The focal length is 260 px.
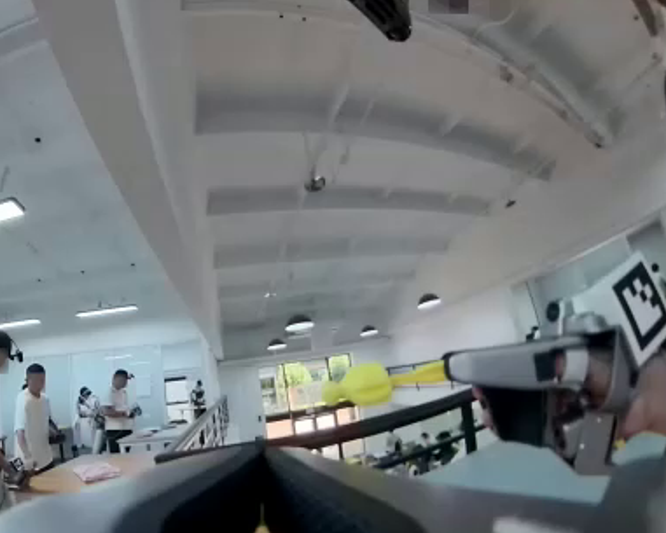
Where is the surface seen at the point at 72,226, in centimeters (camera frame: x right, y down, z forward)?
(-352.5, -76.6, 257.0)

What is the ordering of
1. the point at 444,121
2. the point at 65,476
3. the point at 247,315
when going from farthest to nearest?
the point at 247,315
the point at 444,121
the point at 65,476

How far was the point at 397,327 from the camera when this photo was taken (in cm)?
712.1

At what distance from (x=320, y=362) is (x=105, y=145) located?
5894mm

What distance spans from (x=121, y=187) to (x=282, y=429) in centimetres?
582.6

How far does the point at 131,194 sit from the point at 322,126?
221.0cm

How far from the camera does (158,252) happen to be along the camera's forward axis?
1451mm

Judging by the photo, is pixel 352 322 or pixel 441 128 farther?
pixel 352 322

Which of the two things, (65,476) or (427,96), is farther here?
(427,96)

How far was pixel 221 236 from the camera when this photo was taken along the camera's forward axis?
421.4cm

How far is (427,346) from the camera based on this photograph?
6.488 meters

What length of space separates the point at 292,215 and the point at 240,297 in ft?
7.576

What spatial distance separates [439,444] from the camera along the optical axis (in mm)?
1240

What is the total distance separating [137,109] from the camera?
68.4 centimetres

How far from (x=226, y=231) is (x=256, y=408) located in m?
3.935

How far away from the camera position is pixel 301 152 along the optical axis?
10.638 feet

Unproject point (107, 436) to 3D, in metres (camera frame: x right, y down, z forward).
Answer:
(-2.696, 2.066, 2.008)

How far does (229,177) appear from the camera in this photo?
126.11 inches

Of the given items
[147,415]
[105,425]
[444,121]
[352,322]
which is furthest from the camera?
[352,322]

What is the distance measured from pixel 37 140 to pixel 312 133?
288.0 centimetres

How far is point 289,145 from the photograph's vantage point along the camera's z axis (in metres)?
3.075

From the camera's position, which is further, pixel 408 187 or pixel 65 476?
pixel 408 187

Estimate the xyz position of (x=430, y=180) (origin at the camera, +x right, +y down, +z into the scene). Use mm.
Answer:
(1675, -1453, 4596)
